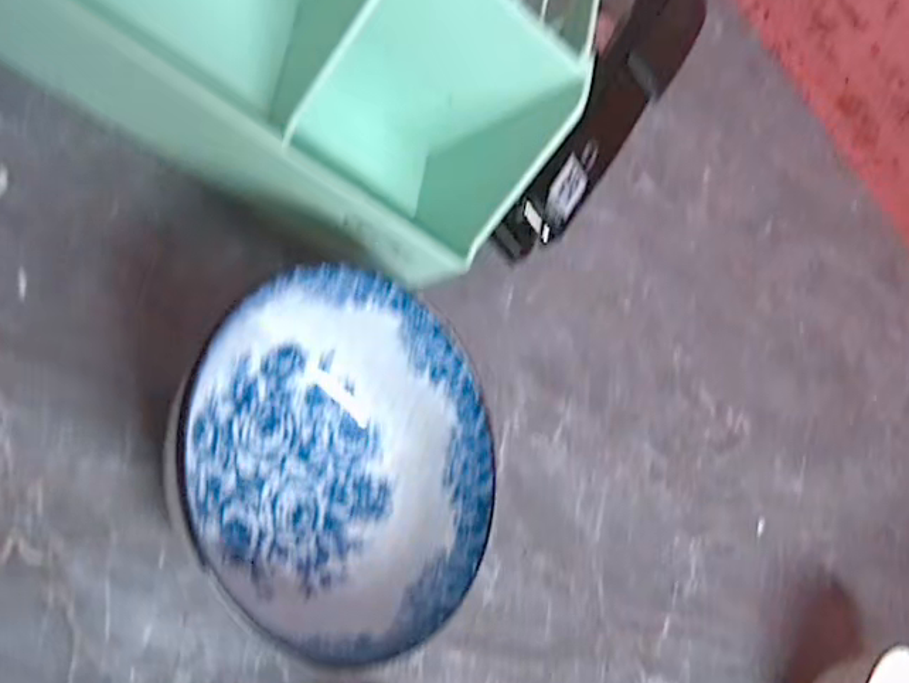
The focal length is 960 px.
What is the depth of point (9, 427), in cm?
27.9
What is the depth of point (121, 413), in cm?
30.2
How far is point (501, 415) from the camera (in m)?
0.418
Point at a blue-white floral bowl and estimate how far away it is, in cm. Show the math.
Location: (327, 449)
Endpoints: (212, 573), (464, 360)
Size in the image = √((464 - 212)² + (573 - 360)²) = 330 px
Real size ≈ 10.6 cm
Distance from the camera = focal length × real size / size in the image = 960 × 10.6 / 330 = 30.8 cm
